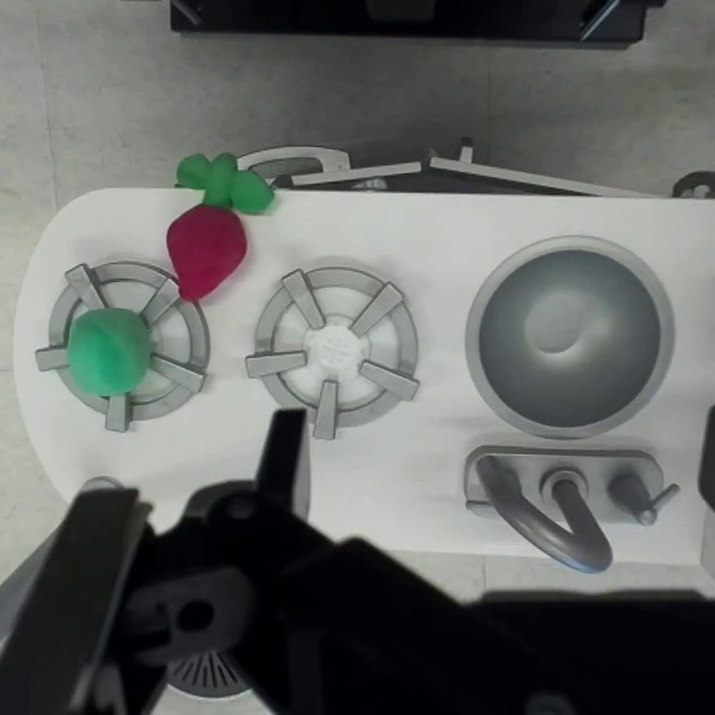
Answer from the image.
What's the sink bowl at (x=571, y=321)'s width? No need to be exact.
about 160 mm
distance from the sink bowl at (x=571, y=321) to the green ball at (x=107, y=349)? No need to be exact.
about 357 mm
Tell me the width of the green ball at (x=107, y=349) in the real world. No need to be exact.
about 59 mm
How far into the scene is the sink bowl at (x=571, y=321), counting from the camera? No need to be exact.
about 586 mm
